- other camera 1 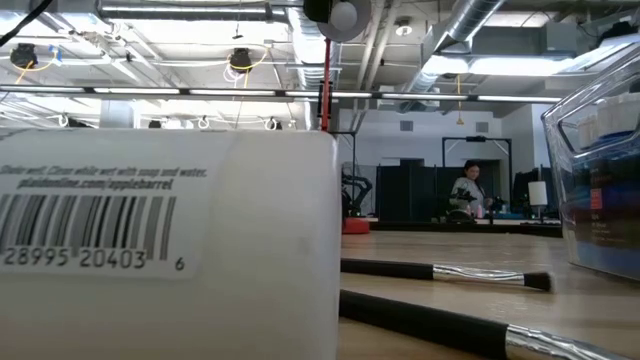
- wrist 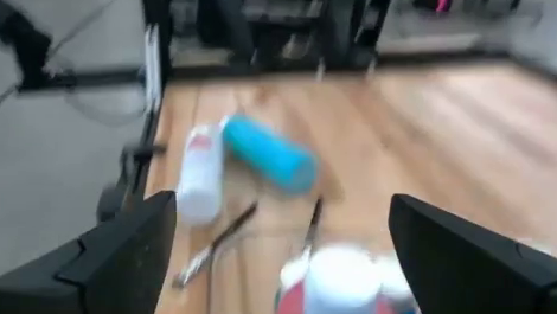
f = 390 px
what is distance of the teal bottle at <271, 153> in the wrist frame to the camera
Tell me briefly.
I'd say 0.473 metres.

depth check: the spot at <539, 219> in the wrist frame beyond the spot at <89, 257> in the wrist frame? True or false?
true

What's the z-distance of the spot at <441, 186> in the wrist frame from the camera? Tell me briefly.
About 0.488 metres from the camera.

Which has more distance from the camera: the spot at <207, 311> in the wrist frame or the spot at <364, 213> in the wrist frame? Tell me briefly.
The spot at <364, 213> in the wrist frame, by depth.

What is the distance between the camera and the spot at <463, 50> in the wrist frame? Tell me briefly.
0.886 metres or so.

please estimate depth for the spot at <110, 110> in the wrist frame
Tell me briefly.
Close to 2.630 metres.

